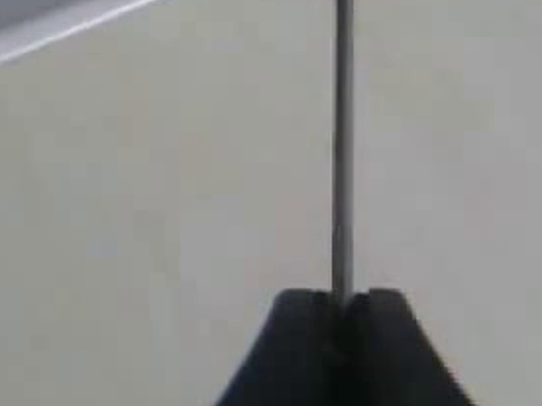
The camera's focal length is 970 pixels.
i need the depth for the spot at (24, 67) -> 0.226 meters
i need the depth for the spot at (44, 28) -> 0.225 meters
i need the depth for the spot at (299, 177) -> 0.239 meters
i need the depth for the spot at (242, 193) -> 0.237 meters
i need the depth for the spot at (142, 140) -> 0.232 meters
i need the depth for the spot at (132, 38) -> 0.229 meters
